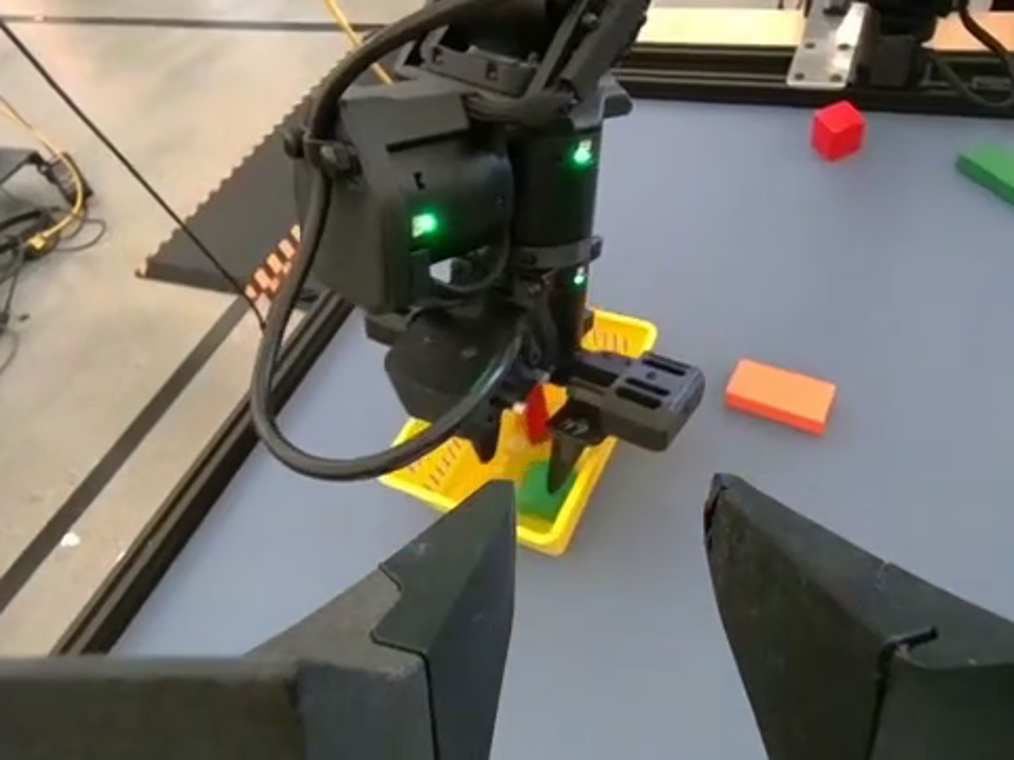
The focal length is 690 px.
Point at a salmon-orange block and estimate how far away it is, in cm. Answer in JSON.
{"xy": [786, 397], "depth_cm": 42.8}
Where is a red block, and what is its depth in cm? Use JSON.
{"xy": [837, 123], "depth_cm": 55.4}
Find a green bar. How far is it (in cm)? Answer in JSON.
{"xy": [991, 165], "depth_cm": 51.6}
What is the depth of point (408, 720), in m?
0.050
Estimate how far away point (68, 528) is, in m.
1.609
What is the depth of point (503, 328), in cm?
29.3
